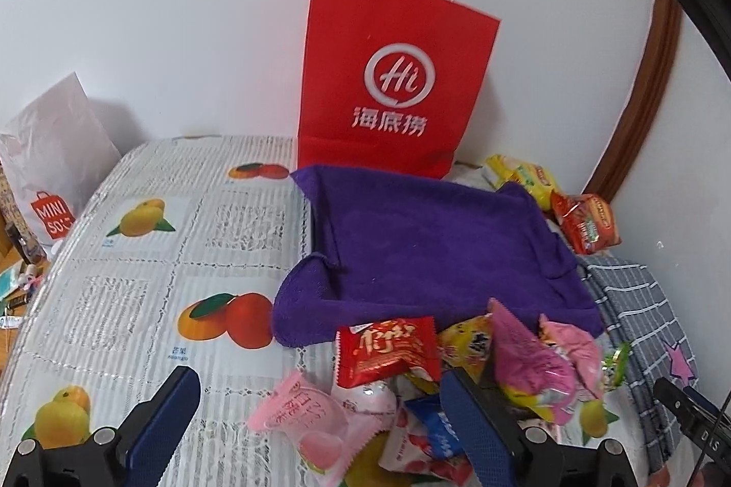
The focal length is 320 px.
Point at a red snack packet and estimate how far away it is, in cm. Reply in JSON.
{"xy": [375, 351], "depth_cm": 20.6}
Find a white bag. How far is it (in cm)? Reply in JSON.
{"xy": [69, 155], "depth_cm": 32.0}
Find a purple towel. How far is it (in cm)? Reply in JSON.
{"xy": [398, 245], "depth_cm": 32.7}
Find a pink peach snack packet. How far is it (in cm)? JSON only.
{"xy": [327, 434], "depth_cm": 17.6}
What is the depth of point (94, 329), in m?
0.22
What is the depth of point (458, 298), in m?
0.29
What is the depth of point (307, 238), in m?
0.33
